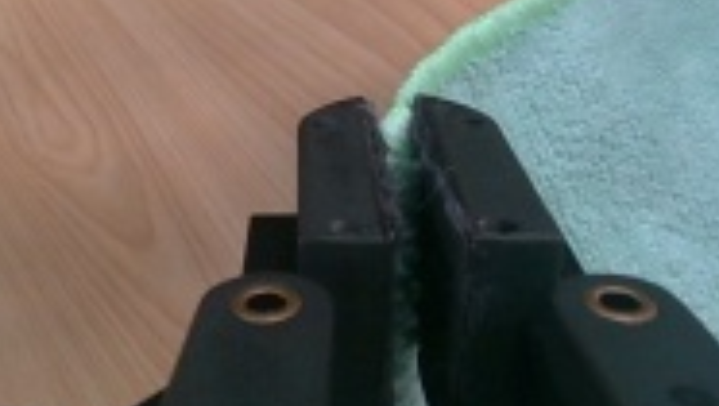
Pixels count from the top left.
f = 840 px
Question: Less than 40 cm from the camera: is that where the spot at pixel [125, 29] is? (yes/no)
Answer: yes

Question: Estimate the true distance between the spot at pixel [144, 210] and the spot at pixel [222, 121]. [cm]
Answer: 4 cm

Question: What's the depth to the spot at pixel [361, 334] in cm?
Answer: 8 cm

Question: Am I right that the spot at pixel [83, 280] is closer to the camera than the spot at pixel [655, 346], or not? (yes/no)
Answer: no

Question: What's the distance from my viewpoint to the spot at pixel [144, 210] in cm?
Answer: 24 cm

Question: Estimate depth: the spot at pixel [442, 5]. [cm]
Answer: 30 cm

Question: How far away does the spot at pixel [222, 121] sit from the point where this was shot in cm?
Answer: 26 cm

